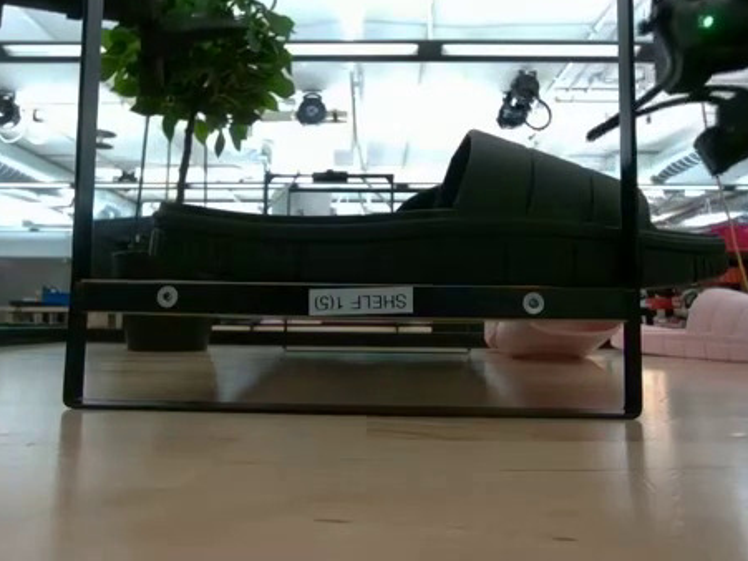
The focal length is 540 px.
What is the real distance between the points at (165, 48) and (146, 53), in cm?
2.0
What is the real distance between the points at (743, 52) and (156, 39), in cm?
46.8
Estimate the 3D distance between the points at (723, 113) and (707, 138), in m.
0.02
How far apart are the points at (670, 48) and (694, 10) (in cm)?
2.8
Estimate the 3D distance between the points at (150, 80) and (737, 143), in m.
0.48
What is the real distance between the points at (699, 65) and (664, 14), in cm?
5.1
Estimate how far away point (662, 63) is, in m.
0.43
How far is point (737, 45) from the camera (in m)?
0.39
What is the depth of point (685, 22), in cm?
39.2
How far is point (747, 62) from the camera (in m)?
0.40
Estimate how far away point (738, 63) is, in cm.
40.4
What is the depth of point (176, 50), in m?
0.48
